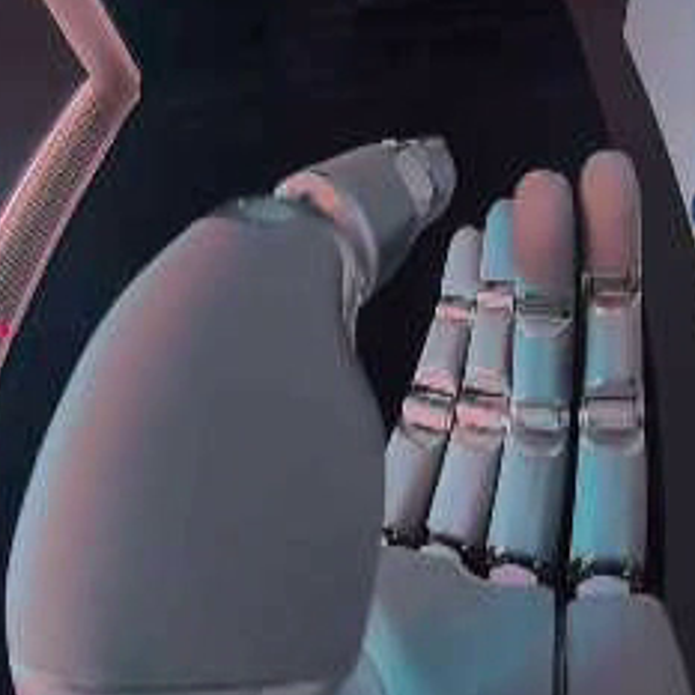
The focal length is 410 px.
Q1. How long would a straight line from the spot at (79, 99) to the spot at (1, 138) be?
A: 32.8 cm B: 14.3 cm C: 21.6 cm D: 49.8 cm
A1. A

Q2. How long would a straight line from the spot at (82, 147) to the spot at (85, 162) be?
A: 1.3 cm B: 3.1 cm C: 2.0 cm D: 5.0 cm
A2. D

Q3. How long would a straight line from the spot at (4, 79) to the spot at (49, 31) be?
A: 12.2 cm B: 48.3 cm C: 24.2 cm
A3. C

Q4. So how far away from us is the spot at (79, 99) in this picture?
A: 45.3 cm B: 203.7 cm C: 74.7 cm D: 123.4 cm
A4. D

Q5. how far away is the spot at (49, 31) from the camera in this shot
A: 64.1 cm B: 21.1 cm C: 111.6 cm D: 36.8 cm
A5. C

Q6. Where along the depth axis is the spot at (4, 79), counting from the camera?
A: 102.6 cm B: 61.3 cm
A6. A

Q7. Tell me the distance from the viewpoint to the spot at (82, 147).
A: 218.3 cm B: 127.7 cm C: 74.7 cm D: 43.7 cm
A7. B

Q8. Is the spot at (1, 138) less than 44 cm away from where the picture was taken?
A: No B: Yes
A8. A

